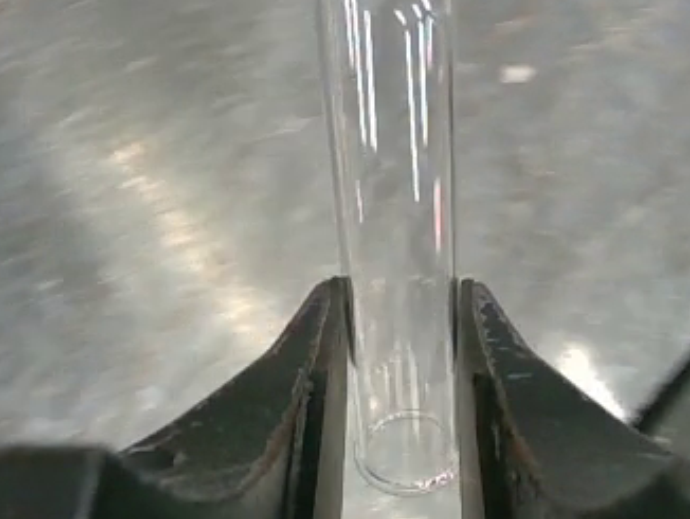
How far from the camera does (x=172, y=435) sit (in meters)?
0.086

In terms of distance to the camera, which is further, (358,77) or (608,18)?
(608,18)

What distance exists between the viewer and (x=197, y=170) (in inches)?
9.52

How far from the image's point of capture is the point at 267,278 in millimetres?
255

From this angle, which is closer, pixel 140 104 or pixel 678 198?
pixel 140 104

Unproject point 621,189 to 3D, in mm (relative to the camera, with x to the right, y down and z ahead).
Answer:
(112, -28, 329)

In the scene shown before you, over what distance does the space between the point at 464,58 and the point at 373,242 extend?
0.146 metres

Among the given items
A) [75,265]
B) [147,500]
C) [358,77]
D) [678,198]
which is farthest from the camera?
[678,198]

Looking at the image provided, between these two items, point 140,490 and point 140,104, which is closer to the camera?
point 140,490

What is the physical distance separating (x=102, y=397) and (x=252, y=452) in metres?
0.165

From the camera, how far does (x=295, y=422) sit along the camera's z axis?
0.091 metres

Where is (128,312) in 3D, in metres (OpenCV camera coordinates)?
(-0.059, 0.014, 0.235)

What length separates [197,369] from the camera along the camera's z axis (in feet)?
0.808

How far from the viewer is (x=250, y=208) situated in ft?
0.823

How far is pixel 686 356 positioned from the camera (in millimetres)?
355

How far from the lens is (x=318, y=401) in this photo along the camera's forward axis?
10.5 cm

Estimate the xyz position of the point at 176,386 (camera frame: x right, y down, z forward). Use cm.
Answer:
(-4.7, 3.6, 24.4)

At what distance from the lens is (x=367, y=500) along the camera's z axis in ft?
0.911

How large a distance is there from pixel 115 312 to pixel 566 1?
200 mm

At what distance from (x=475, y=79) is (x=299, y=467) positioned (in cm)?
22.2

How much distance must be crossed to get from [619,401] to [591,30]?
0.150m

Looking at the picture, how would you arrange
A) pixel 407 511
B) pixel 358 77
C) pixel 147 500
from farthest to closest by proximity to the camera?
pixel 407 511 > pixel 358 77 > pixel 147 500

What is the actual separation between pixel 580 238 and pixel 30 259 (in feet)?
0.651
